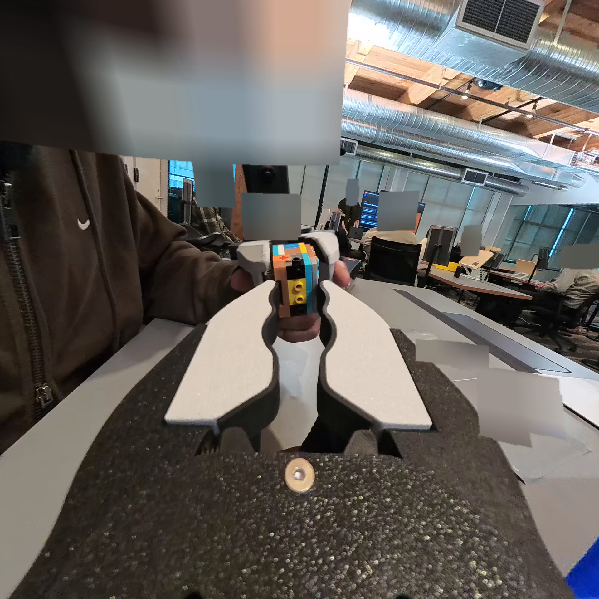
From the lens, the spot at pixel x=114, y=416 is about 6 cm away.
Of the two, the spot at pixel x=295, y=367 and the spot at pixel x=414, y=457, the farther is the spot at pixel x=295, y=367.
The depth of the spot at pixel x=558, y=496 is 20 cm.
